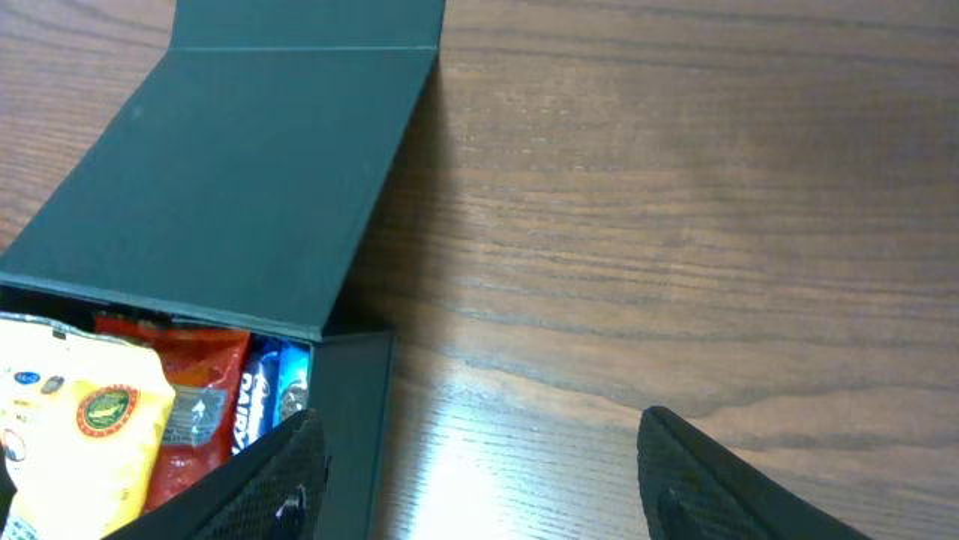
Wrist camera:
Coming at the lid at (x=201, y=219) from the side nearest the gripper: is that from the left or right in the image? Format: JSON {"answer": "right"}
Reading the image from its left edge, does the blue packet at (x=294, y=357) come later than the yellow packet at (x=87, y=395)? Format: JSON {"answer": "yes"}
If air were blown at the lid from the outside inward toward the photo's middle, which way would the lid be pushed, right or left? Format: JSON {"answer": "right"}
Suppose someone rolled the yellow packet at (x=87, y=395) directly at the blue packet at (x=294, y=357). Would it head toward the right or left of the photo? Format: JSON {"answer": "right"}
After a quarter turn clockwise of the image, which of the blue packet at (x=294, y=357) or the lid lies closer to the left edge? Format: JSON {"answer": "the blue packet"}
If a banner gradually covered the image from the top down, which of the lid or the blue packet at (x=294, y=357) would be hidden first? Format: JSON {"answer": "the lid"}
